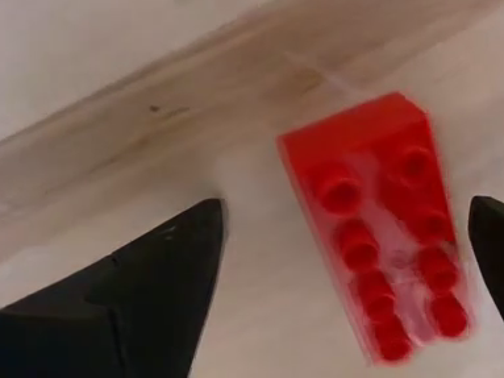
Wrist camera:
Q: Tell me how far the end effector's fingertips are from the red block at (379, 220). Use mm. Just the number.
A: 16
